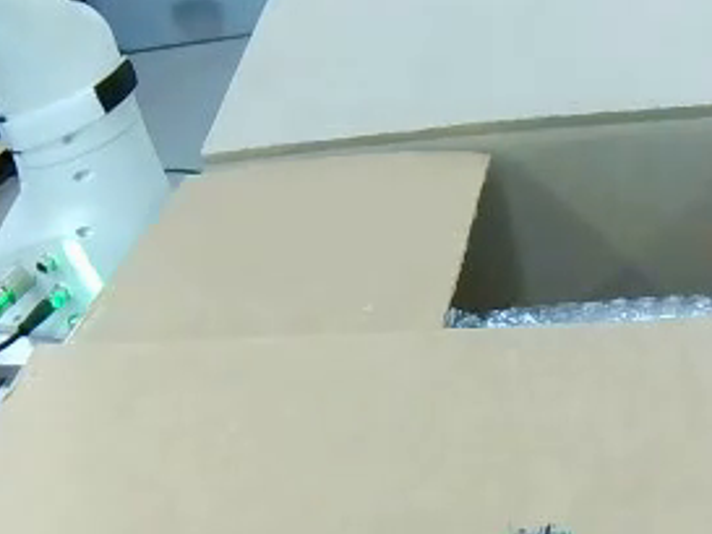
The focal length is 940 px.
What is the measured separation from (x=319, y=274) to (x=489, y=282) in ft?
0.346

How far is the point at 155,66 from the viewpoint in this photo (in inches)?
155.55

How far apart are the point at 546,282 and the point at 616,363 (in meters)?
0.160

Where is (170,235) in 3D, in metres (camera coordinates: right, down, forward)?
(-0.067, -0.012, 0.335)

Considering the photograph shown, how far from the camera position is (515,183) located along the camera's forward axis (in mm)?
349

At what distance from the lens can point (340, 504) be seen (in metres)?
0.194

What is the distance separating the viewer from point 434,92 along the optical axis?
35.6 cm

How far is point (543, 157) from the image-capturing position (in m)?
0.341

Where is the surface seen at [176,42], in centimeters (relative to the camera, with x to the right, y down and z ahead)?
(-81.9, -99.9, 411.3)

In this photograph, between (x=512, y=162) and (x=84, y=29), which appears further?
(x=84, y=29)

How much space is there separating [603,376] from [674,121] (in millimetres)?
148

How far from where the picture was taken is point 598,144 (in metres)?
0.333

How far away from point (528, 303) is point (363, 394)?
16.7cm

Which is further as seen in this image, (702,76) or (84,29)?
(84,29)

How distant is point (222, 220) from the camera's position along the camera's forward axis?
335mm

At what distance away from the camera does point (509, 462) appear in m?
0.193

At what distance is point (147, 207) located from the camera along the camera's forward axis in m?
0.754

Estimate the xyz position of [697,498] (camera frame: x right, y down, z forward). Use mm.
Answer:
(65, 45, 170)

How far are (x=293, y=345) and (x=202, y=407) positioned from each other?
0.030 meters

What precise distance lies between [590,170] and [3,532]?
0.235 meters
